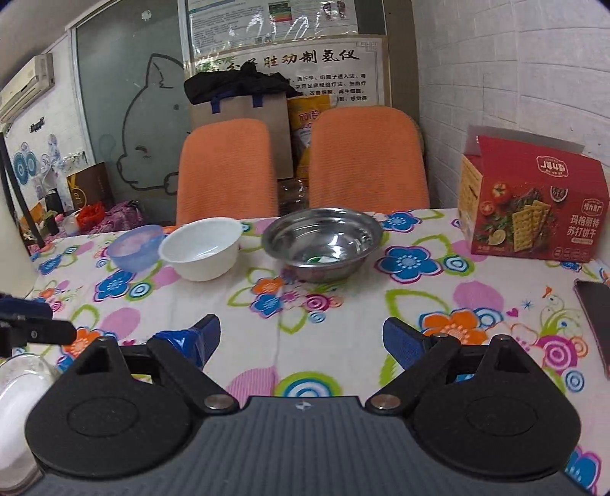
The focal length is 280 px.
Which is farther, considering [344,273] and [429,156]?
[429,156]

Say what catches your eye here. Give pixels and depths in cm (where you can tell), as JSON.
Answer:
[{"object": "red cracker box", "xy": [532, 202], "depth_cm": 27.3}, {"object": "dark phone", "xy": [595, 324]}, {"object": "clear glass bowl", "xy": [19, 405]}]

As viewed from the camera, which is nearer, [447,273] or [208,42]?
[447,273]

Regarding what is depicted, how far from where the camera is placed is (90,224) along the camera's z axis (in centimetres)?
123.5

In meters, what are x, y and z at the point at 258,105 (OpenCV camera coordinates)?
(-0.189, -0.583, 1.043)

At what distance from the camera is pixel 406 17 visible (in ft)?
2.956

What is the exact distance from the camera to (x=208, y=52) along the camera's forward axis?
1067mm

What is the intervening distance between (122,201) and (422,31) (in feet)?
6.306

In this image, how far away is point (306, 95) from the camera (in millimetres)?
1162

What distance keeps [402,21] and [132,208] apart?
5.567ft

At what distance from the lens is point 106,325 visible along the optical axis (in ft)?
0.938

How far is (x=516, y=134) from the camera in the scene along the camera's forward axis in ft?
1.001

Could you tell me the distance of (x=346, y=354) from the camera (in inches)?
9.35

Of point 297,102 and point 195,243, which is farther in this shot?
point 297,102

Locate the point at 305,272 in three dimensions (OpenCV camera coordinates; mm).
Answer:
(0, 25, 306)

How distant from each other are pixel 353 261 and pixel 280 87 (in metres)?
0.978

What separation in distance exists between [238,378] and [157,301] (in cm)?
16.8

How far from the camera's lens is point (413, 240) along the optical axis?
384 mm
